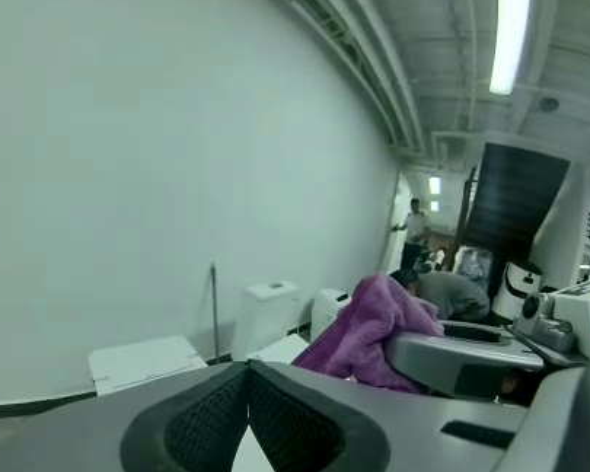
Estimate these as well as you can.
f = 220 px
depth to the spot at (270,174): 1.370m.
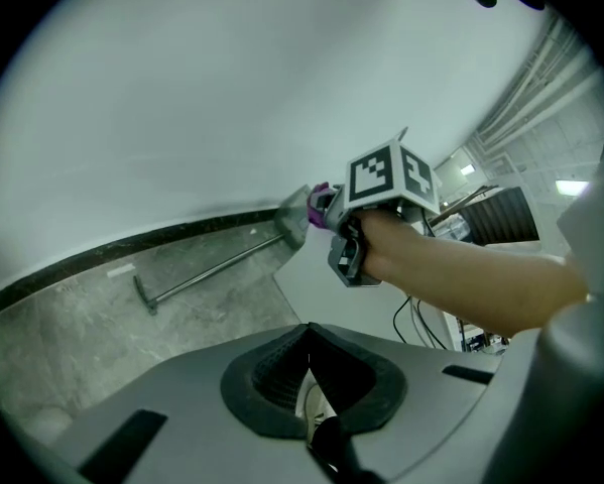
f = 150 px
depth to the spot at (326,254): 0.413m.
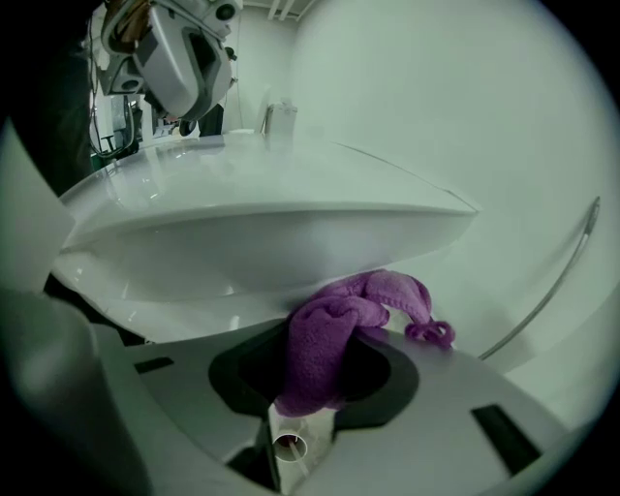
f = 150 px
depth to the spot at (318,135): 1.095m.
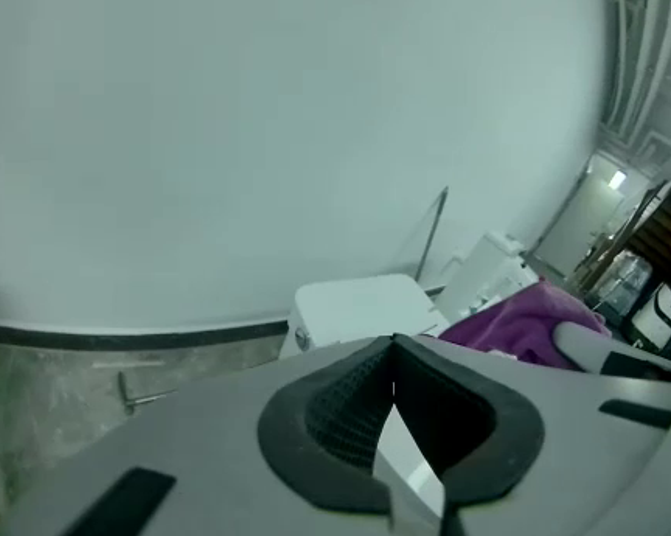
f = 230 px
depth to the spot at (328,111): 0.478m.
